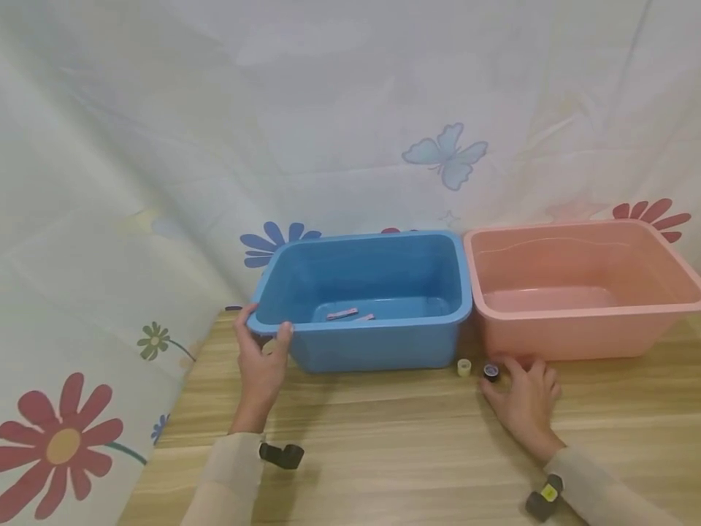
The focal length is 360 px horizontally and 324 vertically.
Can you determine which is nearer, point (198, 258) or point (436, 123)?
point (436, 123)

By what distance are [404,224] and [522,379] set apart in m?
0.336

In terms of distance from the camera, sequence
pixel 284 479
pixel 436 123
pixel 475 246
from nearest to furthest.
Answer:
pixel 436 123
pixel 284 479
pixel 475 246

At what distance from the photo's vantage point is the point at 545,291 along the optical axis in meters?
0.679

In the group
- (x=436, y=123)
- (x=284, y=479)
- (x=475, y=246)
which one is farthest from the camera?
(x=475, y=246)

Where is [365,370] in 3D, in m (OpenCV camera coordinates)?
(0.027, 0.210, 0.634)

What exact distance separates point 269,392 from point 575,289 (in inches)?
23.05

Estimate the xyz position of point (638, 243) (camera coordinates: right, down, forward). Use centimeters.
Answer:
(49.6, -3.7, 55.2)

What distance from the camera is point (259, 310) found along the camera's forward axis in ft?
1.875

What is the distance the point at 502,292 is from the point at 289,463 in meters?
0.501

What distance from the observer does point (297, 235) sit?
2.228 ft

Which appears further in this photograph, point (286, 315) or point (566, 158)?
point (286, 315)

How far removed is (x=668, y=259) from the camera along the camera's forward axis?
49.0cm

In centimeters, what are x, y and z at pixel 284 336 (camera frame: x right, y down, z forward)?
(-8.7, 11.0, 50.1)

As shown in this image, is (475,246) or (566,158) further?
(475,246)

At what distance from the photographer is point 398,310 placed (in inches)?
29.25

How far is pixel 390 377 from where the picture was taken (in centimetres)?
62.1

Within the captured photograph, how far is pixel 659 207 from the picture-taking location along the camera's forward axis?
53.8 cm

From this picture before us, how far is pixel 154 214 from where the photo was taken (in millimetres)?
623

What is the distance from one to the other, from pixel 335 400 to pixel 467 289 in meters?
0.305

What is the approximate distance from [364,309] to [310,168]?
34.4cm

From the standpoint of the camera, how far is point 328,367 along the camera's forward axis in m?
0.629

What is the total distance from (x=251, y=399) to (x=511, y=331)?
389mm
